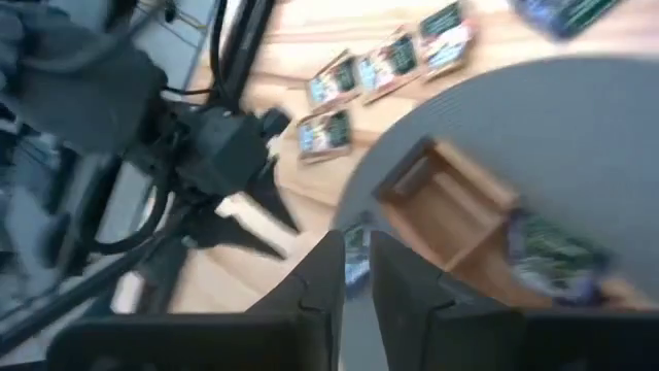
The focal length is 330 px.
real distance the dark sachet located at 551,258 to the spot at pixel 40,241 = 89.6 cm.
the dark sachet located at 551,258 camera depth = 22.2 cm.
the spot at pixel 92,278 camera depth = 44.6 cm.
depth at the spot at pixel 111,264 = 46.4 cm.
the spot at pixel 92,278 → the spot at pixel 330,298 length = 50.7 cm.
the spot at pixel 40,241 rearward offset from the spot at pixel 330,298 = 63.6 cm.
